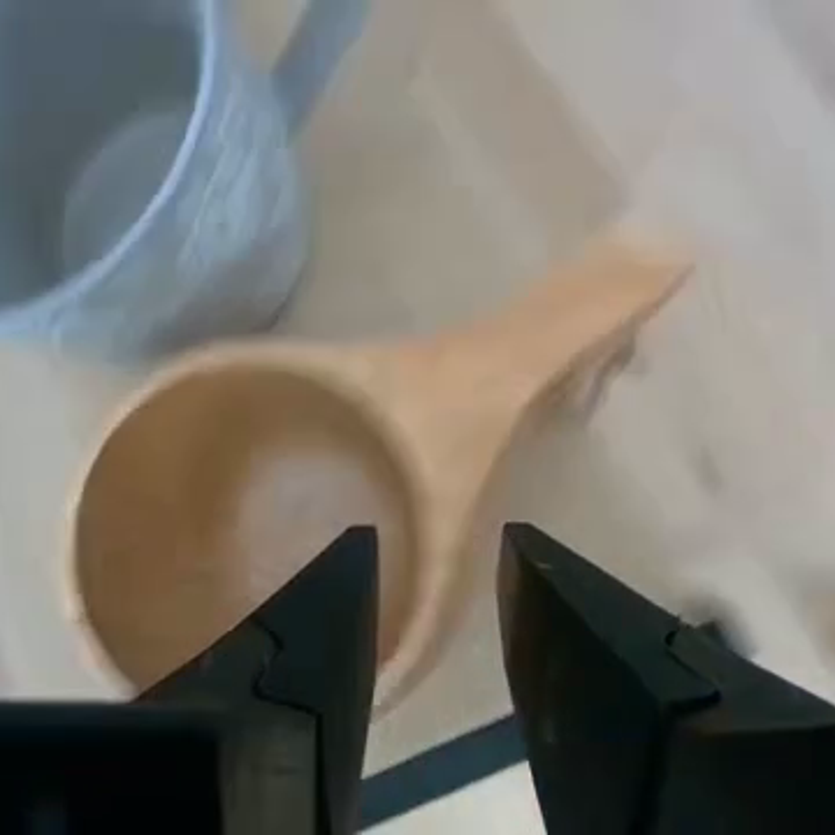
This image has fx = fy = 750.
Q1. how far ahead along the gripper direction is the white cup at pixel <40, 172>
A1. 13.8 cm

Q2. Left/right offset of the handle at pixel <307, 70> with respect to the end effector?
A2. left: 2.7 cm

Q3. What two moves in the plane at right angles to the fingers would put the TCP in line with the white cup at pixel <40, 172>?
A3. left: 10.9 cm, up: 5.0 cm

Q4. How far in front of the tool tip does the handle at pixel <307, 70> sit along the tool axis, ignoring sideways offset?
A4. 12.0 cm

